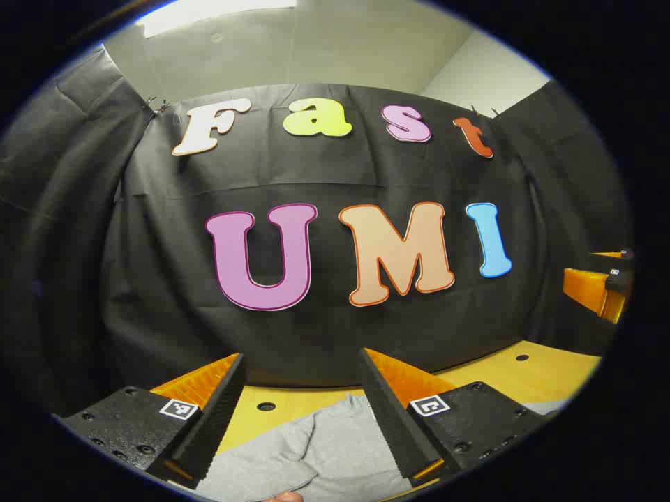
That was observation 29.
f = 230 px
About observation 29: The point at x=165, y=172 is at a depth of 22 inches.
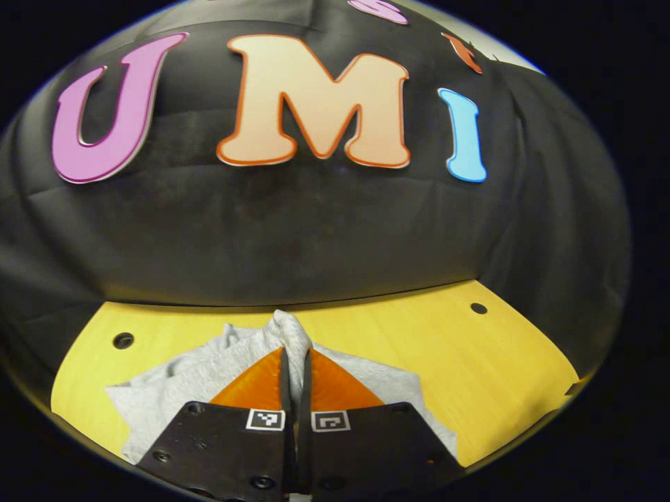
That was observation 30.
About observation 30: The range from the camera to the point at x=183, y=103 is 8 inches.
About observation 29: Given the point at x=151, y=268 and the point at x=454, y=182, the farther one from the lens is the point at x=454, y=182.
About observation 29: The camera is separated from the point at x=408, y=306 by 24 inches.
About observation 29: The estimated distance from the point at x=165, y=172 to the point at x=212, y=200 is 10 inches.
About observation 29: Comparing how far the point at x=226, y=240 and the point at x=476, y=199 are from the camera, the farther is the point at x=476, y=199.
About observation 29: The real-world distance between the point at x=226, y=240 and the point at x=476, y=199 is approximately 34 inches.
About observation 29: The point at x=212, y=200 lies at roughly 23 inches from the camera.
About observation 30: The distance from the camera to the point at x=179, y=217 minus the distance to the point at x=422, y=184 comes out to -5 inches.
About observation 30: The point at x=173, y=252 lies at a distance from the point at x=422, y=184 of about 20 inches.
